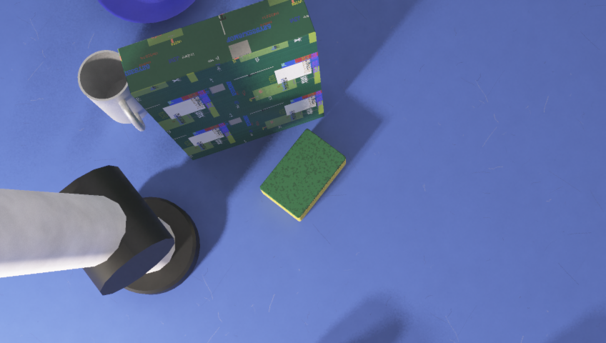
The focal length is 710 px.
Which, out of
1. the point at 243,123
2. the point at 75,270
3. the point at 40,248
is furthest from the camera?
the point at 75,270

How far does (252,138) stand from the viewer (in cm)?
103.8

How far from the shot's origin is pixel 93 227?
28.42 inches

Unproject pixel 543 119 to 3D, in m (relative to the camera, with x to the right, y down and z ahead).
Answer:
(0.347, -0.075, 1.030)

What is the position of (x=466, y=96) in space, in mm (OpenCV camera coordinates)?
(239, -109, 1044)

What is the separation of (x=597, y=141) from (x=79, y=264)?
722 millimetres

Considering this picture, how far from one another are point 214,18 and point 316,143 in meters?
0.30

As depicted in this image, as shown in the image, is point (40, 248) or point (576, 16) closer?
point (40, 248)

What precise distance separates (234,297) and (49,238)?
0.40m

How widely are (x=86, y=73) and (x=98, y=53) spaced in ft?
0.12

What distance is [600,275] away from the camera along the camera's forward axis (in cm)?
98.1

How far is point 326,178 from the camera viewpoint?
992mm

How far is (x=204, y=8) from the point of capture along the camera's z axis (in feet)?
3.60

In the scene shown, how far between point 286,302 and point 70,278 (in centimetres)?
31.3

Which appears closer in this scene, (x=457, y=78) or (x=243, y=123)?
(x=243, y=123)

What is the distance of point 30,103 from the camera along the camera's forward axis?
3.548 feet

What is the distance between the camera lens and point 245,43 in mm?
747

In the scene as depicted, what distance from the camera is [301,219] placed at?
3.301ft

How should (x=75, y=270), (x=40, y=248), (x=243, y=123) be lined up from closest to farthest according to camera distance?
1. (x=40, y=248)
2. (x=243, y=123)
3. (x=75, y=270)

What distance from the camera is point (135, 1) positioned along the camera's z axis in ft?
3.61

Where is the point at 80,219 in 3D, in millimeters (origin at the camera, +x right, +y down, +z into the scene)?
(-218, 47, 699)

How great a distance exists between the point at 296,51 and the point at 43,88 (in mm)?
495
